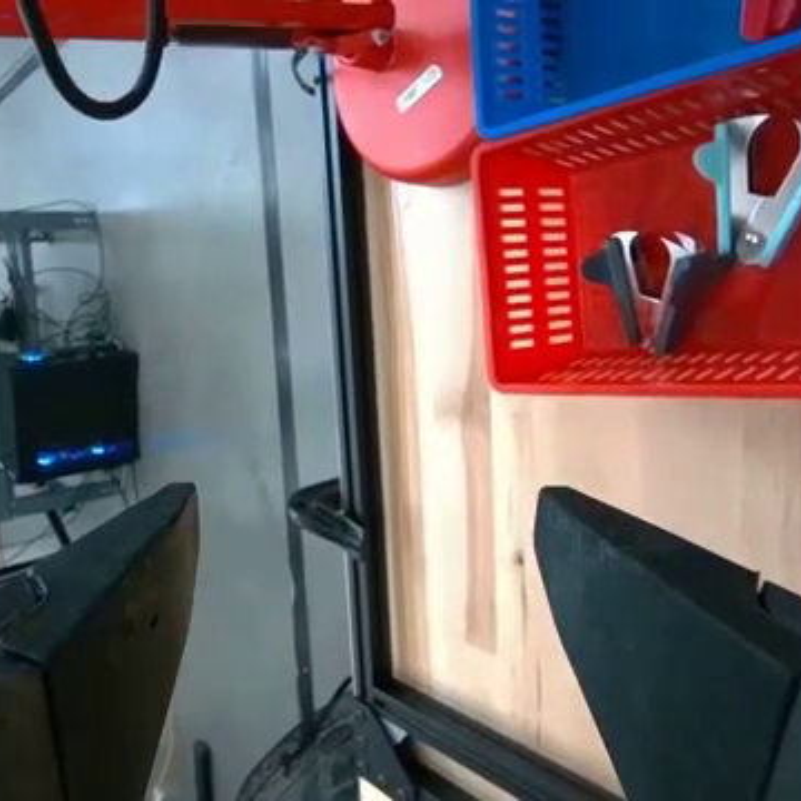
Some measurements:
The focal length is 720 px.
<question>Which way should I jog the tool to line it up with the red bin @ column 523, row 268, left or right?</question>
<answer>Aligning the TCP with the red bin @ column 523, row 268 requires a shift to the right.</answer>
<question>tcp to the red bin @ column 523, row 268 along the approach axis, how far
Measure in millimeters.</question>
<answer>Moving straight along its axis, the tool tip reaches the level of the red bin @ column 523, row 268 after 249 mm.</answer>
